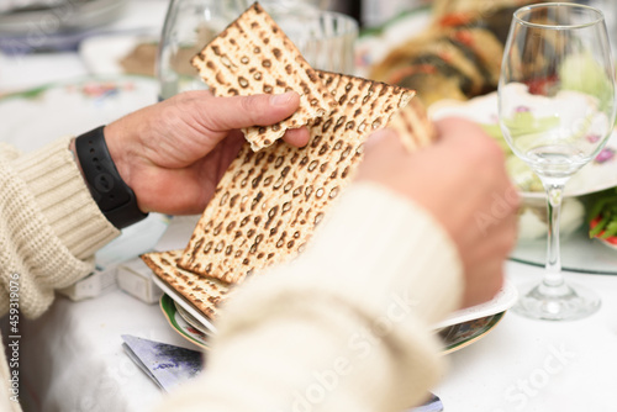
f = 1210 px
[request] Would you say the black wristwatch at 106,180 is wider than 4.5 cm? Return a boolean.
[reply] false
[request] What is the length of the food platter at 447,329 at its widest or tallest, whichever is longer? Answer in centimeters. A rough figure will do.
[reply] Roughly 21 cm at its longest.
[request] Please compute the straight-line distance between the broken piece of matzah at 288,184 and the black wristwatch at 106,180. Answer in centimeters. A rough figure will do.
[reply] Best guess: 16 cm.
